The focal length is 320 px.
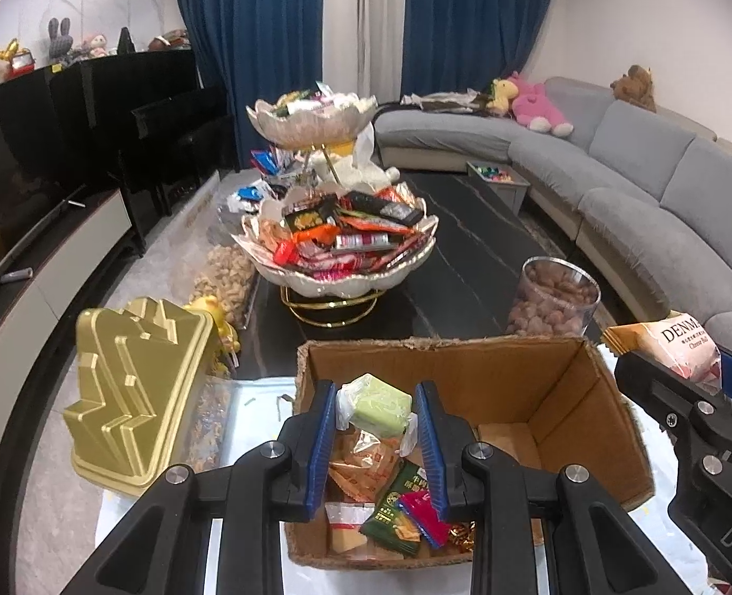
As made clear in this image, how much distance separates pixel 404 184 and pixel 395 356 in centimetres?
37.2

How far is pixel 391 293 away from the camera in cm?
50.5

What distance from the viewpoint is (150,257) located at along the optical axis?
54.37 inches

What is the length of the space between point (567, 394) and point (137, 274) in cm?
165.5

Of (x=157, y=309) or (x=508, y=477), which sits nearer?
(x=508, y=477)

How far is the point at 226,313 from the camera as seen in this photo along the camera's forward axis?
1.441ft

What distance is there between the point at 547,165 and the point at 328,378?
1475 millimetres

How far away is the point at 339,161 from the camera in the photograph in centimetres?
74.8

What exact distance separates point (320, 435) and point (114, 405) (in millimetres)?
218

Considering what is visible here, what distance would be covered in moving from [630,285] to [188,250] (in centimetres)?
121.6

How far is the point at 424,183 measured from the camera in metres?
0.871

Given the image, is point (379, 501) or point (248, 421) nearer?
point (379, 501)

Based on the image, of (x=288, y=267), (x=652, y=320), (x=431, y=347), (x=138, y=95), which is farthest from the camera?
(x=138, y=95)

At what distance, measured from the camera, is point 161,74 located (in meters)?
1.432

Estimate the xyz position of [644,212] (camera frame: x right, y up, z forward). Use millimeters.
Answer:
(964, 307, 784)

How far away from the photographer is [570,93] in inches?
64.87

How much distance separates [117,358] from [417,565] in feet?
0.836

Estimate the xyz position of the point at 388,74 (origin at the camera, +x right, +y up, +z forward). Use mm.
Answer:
(159, 1692, 2031)

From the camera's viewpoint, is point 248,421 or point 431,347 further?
point 248,421

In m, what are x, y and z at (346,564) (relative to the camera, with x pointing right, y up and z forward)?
(-0.011, -0.129, 0.118)

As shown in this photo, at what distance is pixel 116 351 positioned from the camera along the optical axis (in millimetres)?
202

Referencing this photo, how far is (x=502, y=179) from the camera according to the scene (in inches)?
59.91

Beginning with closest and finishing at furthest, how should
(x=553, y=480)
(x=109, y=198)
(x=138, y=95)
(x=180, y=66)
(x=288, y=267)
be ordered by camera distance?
(x=553, y=480)
(x=288, y=267)
(x=109, y=198)
(x=138, y=95)
(x=180, y=66)
